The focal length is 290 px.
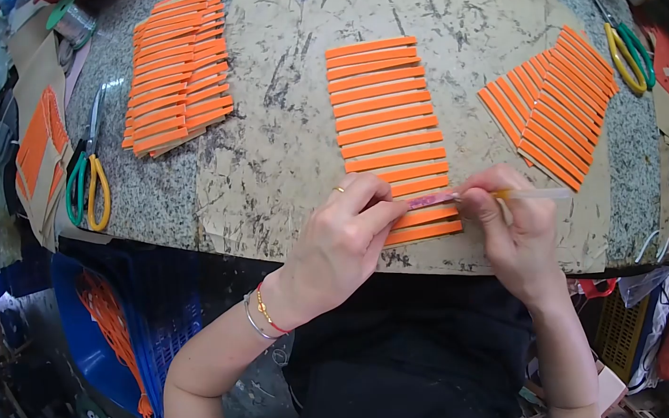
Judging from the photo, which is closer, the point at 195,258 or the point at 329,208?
the point at 329,208

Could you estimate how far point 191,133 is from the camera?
28.2 cm

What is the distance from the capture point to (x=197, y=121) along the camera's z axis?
27.7 centimetres

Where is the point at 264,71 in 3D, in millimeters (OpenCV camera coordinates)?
(-79, -143, 279)

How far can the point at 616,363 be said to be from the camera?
0.62 metres

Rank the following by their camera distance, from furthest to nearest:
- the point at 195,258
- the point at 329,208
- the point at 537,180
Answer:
the point at 195,258 > the point at 537,180 > the point at 329,208

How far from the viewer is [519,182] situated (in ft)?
0.55

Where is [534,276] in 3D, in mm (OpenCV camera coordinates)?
(143, 52, 171)

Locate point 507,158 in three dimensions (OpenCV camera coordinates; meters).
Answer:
(0.167, -0.049, 0.245)

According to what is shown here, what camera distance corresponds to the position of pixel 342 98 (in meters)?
0.27

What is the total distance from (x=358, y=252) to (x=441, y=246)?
10.4 centimetres

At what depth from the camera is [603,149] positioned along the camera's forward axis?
22.2cm

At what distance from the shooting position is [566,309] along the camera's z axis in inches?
7.35

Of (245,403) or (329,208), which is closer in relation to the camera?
(329,208)

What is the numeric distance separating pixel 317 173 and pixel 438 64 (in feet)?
0.54

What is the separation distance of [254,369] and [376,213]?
1104mm

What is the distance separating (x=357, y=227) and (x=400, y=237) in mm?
80

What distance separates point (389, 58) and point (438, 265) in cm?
21.0

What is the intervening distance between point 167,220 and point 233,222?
9.3 centimetres

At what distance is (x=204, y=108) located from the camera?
0.28 meters

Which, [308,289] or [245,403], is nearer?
[308,289]

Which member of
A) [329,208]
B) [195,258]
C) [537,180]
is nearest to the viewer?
[329,208]

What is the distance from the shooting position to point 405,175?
0.26 metres
